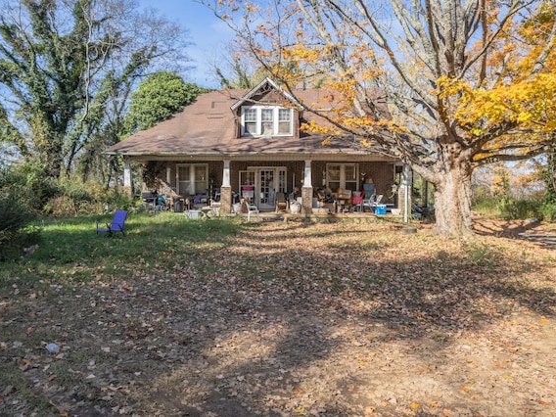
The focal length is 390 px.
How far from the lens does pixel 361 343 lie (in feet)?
16.3

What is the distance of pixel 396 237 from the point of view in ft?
40.9

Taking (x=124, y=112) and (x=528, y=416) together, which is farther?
(x=124, y=112)

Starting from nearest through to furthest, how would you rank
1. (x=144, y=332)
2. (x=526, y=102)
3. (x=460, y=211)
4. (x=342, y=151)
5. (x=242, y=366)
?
(x=242, y=366)
(x=144, y=332)
(x=526, y=102)
(x=460, y=211)
(x=342, y=151)

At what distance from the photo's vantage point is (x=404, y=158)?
12.9m

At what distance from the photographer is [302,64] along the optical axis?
1277 cm

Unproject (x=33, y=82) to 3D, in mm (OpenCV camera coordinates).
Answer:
(-14651, -7546, 22788)

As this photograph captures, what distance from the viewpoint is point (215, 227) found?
1430 centimetres

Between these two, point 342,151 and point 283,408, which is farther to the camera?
point 342,151

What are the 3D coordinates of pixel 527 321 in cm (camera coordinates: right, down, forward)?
(367, 167, 579)

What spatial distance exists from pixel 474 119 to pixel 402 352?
7027 millimetres

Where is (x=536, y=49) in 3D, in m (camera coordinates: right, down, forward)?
(6.82, -4.20, 10.36)

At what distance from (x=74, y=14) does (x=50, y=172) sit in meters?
10.8

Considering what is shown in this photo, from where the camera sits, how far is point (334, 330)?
5.42 meters

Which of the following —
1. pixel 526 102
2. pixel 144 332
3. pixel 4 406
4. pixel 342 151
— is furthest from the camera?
pixel 342 151

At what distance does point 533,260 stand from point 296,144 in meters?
11.3

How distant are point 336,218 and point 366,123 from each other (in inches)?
256

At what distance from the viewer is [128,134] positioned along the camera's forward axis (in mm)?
23506

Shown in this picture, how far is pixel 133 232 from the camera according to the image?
39.9ft

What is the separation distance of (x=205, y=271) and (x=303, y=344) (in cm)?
393

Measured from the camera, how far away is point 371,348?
480 cm

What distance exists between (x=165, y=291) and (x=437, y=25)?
1013cm

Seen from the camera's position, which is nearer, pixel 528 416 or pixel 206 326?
pixel 528 416
